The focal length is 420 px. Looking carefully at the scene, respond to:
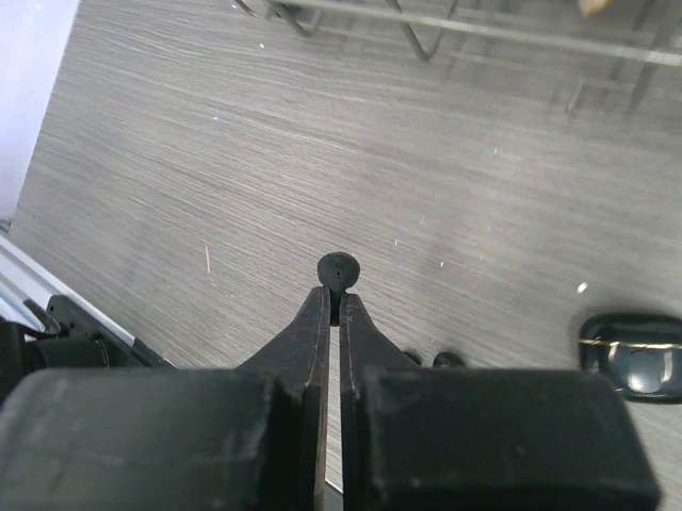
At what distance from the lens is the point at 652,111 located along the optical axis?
0.225 metres

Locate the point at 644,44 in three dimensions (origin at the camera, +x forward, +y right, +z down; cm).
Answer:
(22.9, 16.7, -11.7)

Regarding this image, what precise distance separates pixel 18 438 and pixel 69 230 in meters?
0.501

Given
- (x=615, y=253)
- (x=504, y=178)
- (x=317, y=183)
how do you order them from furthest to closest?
(x=317, y=183) → (x=504, y=178) → (x=615, y=253)

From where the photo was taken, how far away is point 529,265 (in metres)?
0.245

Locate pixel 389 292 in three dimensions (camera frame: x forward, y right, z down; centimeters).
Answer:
(28.2, 3.2, 2.5)

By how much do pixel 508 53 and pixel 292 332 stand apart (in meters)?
0.245

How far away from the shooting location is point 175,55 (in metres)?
0.399

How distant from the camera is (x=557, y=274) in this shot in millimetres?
238

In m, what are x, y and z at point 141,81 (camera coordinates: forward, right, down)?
(0.418, -0.203, -0.175)

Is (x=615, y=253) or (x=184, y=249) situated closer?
(x=615, y=253)

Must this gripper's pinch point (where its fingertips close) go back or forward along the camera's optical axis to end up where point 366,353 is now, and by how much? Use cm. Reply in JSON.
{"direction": "back", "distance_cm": 6.1}

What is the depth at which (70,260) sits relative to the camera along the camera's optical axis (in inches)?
17.47

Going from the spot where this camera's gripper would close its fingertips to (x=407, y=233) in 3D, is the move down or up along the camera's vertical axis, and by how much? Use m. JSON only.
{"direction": "up", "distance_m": 0.032}

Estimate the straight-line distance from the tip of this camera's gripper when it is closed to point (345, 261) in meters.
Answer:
0.016

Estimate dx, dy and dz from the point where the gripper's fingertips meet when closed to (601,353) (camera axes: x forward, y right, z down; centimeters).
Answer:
(5.8, 13.3, 3.2)

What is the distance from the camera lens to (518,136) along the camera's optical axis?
0.254 m

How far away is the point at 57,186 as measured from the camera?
1.530 feet

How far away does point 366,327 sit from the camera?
0.352ft

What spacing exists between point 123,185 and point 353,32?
0.878 feet

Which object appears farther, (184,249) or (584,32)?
(184,249)

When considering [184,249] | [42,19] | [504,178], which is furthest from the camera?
[42,19]

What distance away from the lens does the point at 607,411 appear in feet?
0.104

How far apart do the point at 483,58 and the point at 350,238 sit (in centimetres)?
14.7

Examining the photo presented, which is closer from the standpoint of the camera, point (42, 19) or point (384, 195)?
point (384, 195)

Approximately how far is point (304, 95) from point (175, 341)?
236mm

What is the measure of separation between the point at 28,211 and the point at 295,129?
0.377 meters
